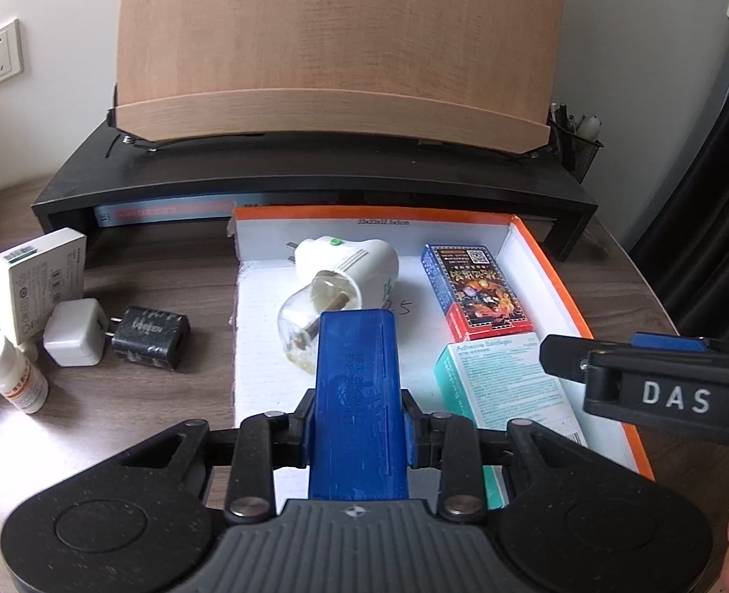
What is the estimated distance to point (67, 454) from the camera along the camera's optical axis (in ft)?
0.489

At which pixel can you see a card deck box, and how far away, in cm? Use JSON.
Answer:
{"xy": [475, 290], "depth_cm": 25.5}

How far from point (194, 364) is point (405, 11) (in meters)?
0.305

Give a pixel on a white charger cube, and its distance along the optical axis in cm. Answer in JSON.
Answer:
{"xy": [74, 338], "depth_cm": 17.4}

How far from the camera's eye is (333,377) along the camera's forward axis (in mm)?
126

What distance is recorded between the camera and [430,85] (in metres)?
0.263

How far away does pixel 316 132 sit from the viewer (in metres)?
0.261

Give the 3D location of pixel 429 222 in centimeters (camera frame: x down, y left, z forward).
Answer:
(-5.7, -5.0, 27.5)

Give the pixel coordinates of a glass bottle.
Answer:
(340, 280)

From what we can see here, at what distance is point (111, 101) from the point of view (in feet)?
1.030

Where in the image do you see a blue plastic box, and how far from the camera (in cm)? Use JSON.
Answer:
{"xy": [357, 396], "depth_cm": 12.1}

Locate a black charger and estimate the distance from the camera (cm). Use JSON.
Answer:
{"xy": [150, 338], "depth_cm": 19.2}

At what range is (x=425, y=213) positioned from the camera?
270mm

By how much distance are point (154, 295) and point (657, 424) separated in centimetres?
29.6

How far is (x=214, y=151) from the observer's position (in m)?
0.242

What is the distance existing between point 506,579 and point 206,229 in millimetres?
317

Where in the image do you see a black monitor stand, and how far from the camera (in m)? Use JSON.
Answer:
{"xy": [311, 187], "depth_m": 0.239}

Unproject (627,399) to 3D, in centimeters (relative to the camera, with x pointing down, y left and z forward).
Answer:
(3.1, -8.5, 9.0)

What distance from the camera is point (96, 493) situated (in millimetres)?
50

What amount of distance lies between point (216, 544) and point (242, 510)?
0.034 ft

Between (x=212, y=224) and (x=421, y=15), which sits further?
(x=212, y=224)

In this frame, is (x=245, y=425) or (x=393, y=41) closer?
(x=245, y=425)

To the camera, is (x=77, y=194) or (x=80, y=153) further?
(x=80, y=153)
